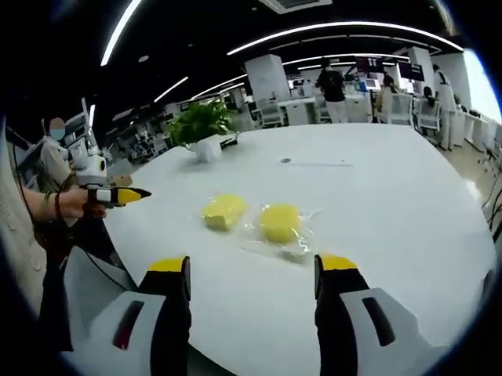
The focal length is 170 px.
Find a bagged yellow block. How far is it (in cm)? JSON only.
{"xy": [223, 211], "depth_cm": 37.2}
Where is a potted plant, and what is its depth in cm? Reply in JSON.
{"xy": [202, 121], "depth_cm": 75.4}
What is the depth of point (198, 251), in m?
0.332
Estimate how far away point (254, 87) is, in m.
4.989
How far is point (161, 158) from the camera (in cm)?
157.6
